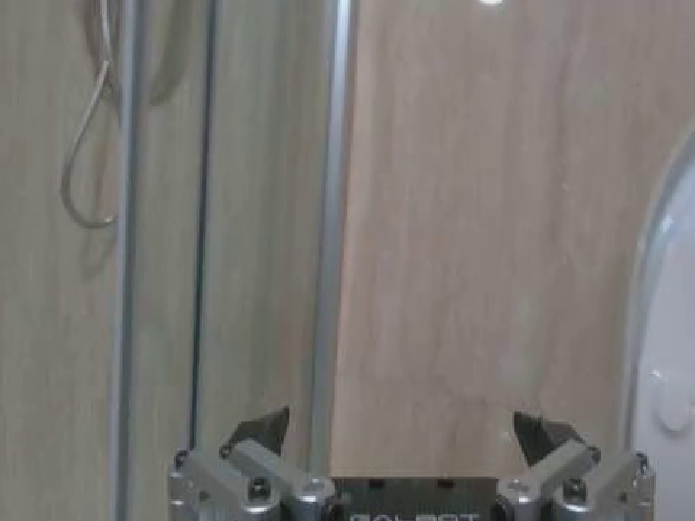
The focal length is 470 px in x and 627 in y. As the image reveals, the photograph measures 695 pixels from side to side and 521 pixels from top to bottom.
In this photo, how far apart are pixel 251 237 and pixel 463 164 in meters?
0.392

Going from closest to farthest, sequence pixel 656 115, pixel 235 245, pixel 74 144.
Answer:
pixel 656 115
pixel 235 245
pixel 74 144

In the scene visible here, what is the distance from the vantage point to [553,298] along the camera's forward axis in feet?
2.502

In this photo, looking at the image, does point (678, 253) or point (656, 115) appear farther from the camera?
point (656, 115)

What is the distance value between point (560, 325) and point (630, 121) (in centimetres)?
27.0

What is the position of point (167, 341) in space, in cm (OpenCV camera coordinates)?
(-35.6, 12.2, 96.0)

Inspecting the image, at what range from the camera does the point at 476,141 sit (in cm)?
79.0

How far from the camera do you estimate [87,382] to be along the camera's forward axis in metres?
1.026

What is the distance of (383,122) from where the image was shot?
2.751ft

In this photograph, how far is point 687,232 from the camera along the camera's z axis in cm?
44.4

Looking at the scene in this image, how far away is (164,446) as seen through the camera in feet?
3.109

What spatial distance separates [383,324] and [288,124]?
0.328m

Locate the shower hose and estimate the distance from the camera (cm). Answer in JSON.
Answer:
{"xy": [89, 113], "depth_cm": 101.6}

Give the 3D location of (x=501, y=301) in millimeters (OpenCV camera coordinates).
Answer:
(265, 53, 788)

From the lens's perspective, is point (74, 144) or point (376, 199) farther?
point (74, 144)

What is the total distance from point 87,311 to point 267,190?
0.452 meters

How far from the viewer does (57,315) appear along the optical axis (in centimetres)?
104.7

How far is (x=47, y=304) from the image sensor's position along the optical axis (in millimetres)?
1057
